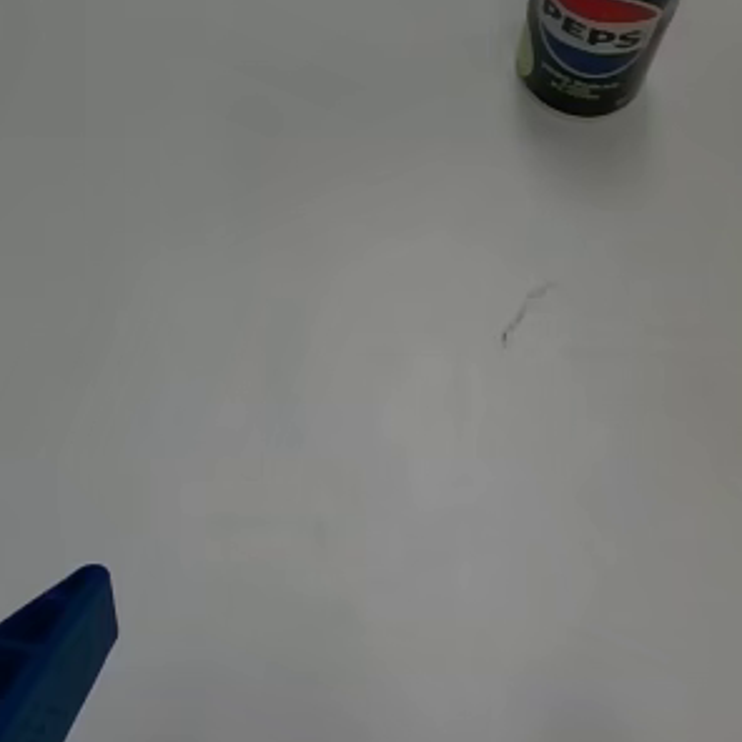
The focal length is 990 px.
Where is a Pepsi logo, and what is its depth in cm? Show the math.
Position in the image: (587, 33)
Endpoints: (536, 19), (645, 48)
Apparent span = √((645 - 536)² + (48 - 19)²) = 113 px
Real span ≈ 4.0 cm
Distance from the camera = focal length · real span / apparent span = 990 · 4.0 / 113 = 35.0 cm
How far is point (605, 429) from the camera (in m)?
0.346
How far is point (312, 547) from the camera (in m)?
0.320
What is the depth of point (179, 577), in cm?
31.2
